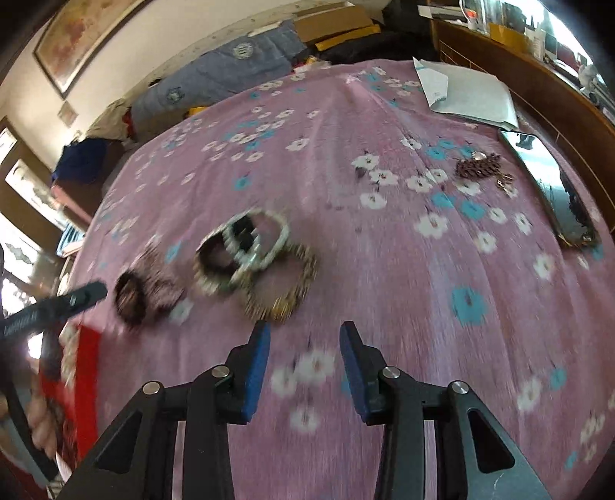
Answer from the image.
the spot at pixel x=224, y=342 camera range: 163 mm
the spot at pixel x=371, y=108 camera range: 241 mm
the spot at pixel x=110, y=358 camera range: 191 mm
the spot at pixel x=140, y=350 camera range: 183 mm
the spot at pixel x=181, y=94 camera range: 1094 mm
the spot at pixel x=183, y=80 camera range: 1035 mm
